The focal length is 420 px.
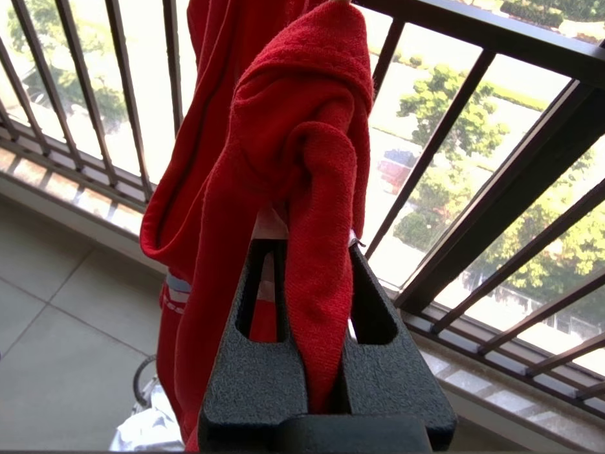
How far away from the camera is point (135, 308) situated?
1334 mm

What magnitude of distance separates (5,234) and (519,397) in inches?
67.85

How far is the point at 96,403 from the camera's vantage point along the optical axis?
1.17 m

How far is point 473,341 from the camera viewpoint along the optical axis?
112.1cm

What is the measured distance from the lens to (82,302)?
1330mm

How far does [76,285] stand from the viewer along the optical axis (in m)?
1.36

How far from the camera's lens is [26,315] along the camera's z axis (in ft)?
4.22

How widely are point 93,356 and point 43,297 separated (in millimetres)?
288

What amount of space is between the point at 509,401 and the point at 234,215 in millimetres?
1212

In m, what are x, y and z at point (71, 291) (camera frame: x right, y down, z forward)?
(-0.777, 0.218, 1.346)

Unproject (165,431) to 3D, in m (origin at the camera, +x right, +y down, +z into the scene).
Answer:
(-0.295, 0.444, 0.881)

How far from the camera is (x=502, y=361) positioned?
111.6 cm

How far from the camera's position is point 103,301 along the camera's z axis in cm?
133.6

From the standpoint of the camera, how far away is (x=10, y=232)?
56.84 inches

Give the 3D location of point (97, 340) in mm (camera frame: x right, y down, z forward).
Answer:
(-645, 358, 1265)

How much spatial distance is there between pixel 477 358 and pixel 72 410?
113.2 centimetres

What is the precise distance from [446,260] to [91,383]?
1055 millimetres
